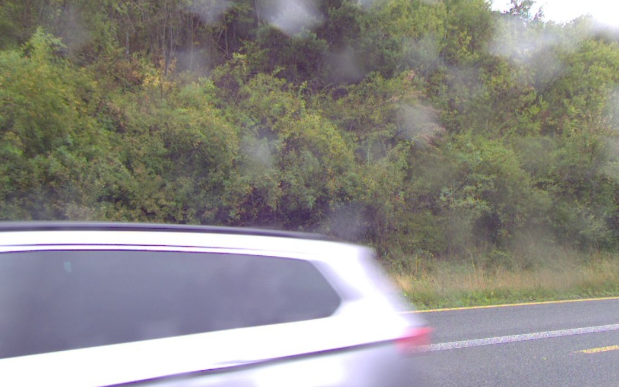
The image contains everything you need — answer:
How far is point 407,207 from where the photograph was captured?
18380mm

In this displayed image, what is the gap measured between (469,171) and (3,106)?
12.5 metres

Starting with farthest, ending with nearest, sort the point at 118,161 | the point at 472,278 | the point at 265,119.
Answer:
the point at 265,119
the point at 118,161
the point at 472,278

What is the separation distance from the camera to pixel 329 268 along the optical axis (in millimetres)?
3060

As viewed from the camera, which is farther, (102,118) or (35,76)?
(102,118)

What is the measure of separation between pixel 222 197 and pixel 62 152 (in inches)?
139

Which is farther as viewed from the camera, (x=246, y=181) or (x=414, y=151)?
(x=414, y=151)

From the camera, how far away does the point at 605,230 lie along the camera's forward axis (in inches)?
857

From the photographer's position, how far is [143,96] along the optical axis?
1284 centimetres

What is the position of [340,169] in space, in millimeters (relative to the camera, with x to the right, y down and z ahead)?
(748, -561, 14658)

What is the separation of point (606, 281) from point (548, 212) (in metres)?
4.74

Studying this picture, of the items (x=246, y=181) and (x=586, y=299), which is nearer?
(x=586, y=299)

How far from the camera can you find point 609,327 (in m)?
9.20

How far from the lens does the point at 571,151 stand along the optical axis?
69.1ft

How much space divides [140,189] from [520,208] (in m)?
11.7

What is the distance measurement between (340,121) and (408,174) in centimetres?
258

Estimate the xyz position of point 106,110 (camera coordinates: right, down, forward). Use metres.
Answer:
(-5.13, -2.00, 14.59)

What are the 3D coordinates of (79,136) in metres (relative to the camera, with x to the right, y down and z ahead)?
(-4.68, -1.11, 11.73)

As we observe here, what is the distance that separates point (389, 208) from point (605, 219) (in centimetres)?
1175

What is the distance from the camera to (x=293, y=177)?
14.3 m

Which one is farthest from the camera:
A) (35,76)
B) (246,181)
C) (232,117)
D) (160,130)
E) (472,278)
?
(232,117)

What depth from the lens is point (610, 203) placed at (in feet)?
69.3

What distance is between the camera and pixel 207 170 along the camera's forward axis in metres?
13.1
